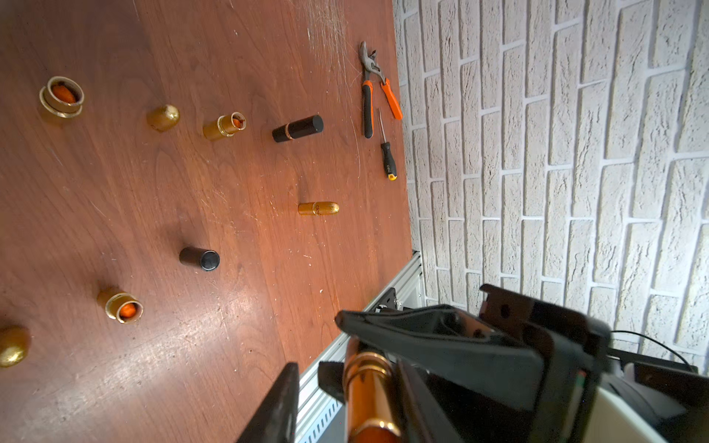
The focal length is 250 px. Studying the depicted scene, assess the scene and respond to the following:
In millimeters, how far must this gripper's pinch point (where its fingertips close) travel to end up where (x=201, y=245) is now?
254

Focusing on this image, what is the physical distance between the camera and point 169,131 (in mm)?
254

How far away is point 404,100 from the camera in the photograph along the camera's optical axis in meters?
0.719

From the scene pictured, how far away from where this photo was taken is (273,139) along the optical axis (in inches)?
13.94

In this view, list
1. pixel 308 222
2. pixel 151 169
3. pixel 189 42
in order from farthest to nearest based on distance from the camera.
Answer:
1. pixel 308 222
2. pixel 189 42
3. pixel 151 169

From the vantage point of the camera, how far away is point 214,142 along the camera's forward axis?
29.1 centimetres

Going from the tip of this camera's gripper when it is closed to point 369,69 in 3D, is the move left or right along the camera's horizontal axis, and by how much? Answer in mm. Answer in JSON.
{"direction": "right", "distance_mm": 43}

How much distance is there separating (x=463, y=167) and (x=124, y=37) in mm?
684

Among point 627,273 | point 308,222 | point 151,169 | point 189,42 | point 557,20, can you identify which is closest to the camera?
point 151,169

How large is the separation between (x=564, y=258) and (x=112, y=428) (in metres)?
0.831

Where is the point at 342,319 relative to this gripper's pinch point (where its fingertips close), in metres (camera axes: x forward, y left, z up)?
(0.008, 0.003, 0.015)

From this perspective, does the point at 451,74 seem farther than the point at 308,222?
Yes

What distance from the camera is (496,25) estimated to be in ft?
1.825

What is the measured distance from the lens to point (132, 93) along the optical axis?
9.06 inches

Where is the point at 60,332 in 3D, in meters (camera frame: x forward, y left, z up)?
(0.199, 0.233, -0.078)

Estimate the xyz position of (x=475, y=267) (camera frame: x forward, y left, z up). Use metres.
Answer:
(0.732, -0.372, -0.109)

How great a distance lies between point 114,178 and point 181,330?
15.6 cm

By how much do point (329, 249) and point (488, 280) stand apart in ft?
1.713

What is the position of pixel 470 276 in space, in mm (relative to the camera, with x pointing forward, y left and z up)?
(749, -366, -138)

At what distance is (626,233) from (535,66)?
1.259 feet

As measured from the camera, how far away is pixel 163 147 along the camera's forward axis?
25.1 centimetres

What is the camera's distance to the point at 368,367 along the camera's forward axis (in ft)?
0.278

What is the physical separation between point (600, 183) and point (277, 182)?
0.659 meters

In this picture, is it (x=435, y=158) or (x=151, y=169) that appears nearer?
(x=151, y=169)

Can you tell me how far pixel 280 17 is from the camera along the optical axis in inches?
14.04

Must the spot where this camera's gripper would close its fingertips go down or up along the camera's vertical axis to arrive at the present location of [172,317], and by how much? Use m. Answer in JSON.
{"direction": "down", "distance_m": 0.038}
